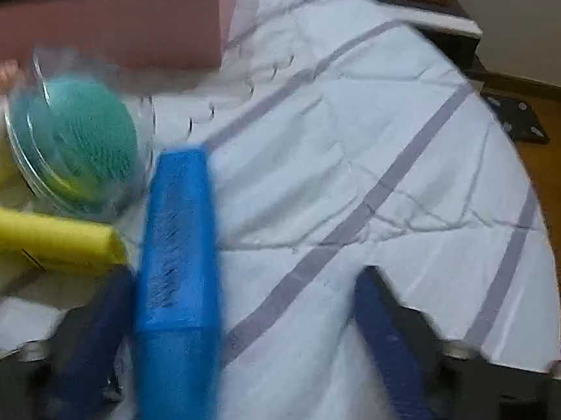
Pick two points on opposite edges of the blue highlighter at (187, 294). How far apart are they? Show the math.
True size ≈ 2.4 cm
Edges: (136, 294), (219, 294)
Apparent size = 219 - 136 = 83 px
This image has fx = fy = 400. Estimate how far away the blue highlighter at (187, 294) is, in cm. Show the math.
Depth = focal length · true size / apparent size = 400 · 2.4 / 83 = 11.6 cm
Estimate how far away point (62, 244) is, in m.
0.12
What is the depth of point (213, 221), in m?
0.13
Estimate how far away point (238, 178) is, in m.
0.15
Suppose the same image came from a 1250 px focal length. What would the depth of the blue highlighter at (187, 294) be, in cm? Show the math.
Depth = focal length · true size / apparent size = 1250 · 2.4 / 83 = 36.1 cm
